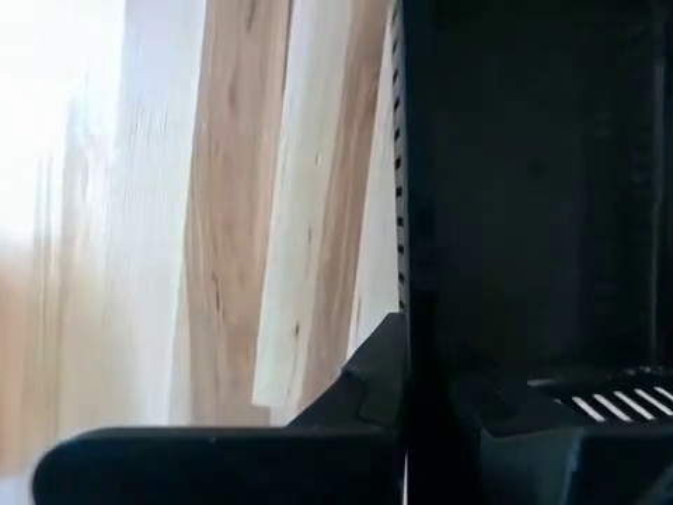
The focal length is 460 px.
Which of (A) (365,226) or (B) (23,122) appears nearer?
(A) (365,226)

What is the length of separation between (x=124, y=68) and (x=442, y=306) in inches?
7.63

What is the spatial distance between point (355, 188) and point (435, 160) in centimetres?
3.9

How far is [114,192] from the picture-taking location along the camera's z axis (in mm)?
238

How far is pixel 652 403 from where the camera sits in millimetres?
166

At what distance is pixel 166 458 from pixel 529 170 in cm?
18.4

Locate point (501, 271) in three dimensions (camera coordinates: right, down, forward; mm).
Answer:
(70, 8, 186)

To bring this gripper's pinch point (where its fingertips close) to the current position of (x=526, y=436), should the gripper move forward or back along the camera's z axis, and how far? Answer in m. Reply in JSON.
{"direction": "back", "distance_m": 0.062}

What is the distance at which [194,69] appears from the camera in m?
0.224

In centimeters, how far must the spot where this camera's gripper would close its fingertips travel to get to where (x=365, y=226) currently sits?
10.4

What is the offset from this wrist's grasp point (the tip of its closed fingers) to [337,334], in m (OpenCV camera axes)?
(-0.018, 0.018, 0.104)

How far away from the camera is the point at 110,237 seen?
24.0 centimetres

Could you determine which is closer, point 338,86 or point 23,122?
point 338,86

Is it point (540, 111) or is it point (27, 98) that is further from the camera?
point (27, 98)

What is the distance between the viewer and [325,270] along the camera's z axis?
212 millimetres

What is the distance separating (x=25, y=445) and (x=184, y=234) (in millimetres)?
151

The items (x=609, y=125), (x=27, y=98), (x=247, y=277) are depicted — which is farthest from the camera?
(x=27, y=98)

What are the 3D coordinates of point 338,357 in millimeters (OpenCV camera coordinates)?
(1, 49, 212)

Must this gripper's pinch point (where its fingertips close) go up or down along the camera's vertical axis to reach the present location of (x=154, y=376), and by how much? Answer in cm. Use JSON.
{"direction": "down", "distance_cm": 4.3}

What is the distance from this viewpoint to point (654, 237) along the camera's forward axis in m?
0.184

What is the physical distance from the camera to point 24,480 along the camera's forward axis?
26.0 cm

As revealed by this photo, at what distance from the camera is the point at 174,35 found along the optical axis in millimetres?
226

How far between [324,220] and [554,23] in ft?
0.424

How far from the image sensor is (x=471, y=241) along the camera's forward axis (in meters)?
0.186

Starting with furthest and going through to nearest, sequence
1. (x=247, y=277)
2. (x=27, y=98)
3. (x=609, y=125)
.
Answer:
1. (x=27, y=98)
2. (x=247, y=277)
3. (x=609, y=125)

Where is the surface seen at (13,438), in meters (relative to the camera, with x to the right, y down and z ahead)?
(-0.176, 0.102, 0.260)

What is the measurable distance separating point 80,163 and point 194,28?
0.295 feet
